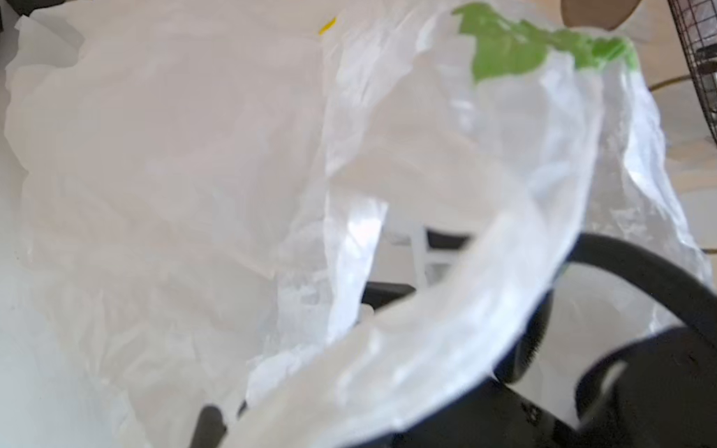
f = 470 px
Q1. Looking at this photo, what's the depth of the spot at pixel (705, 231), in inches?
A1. 23.8 in

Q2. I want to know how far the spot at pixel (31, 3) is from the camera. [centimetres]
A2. 23.6 cm

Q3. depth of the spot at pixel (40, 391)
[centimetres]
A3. 24.3 cm

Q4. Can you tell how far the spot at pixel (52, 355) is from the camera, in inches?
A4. 9.9 in

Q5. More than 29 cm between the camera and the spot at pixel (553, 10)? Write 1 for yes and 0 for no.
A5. 1

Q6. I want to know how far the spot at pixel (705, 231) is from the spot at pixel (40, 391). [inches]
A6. 25.5 in

